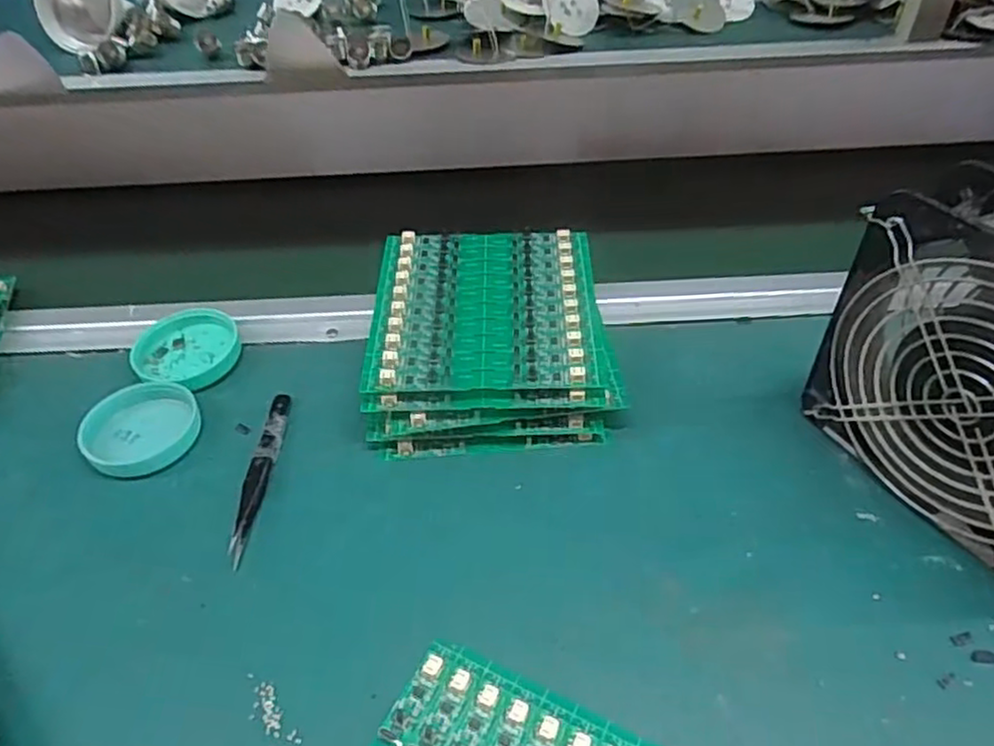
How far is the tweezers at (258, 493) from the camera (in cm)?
38.4
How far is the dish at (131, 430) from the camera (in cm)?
40.6
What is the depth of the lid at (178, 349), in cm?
45.4
